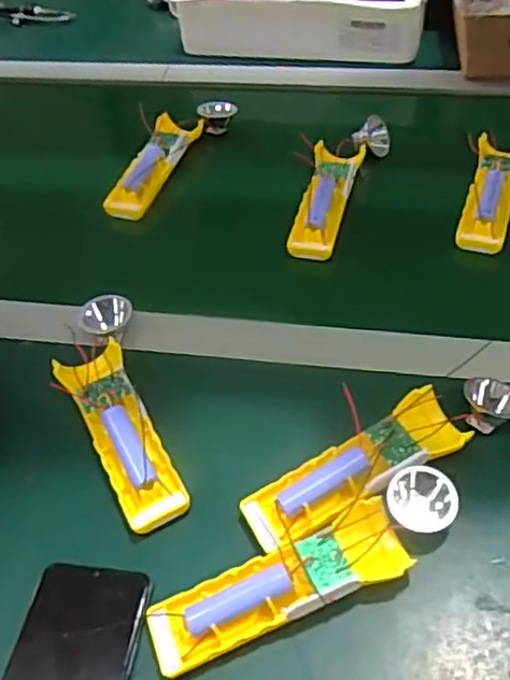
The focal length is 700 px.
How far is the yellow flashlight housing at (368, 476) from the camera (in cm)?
47.4
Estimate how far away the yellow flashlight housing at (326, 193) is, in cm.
69.7
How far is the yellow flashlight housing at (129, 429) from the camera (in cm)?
52.5
